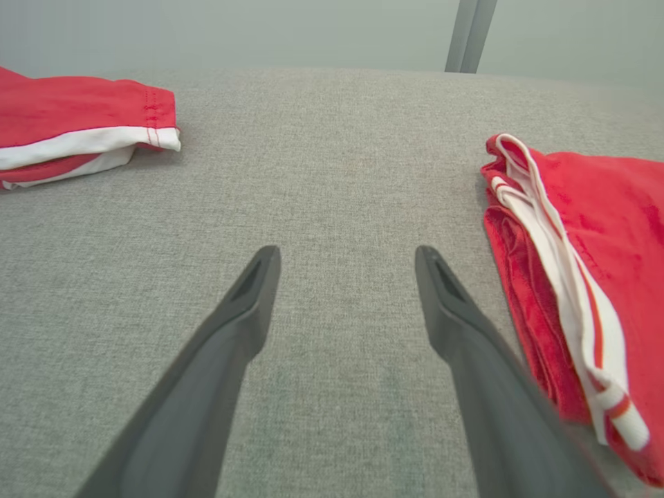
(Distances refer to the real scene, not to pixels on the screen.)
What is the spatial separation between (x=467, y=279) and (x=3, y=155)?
0.272 m

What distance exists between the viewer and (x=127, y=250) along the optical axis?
17.6 centimetres

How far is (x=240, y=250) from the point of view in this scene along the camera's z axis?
0.578ft

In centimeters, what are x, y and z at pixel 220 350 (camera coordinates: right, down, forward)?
(-2.4, 2.2, 7.4)

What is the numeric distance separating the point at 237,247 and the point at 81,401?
91mm

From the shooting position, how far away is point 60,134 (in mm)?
198

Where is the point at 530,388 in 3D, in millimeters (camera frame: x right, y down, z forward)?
(38, 27, 64)

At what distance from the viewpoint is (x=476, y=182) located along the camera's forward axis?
211 mm

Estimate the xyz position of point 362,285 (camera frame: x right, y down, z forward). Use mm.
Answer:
(15, 18, 164)

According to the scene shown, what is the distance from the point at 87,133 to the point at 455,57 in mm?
626

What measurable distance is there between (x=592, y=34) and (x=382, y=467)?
0.787 metres

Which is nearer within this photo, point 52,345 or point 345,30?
point 52,345

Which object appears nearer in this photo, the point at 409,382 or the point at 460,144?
the point at 409,382

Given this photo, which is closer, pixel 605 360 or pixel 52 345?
pixel 605 360

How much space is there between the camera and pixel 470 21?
1.854ft

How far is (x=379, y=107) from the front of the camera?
277mm

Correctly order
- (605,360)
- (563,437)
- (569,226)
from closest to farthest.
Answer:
(563,437), (605,360), (569,226)

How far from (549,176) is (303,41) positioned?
55.8 cm

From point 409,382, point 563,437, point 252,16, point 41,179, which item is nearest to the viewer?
point 563,437

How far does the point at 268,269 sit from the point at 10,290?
0.155 m

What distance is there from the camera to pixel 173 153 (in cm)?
23.1

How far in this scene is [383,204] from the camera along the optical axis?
0.649 ft

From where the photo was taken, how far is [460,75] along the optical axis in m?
0.364
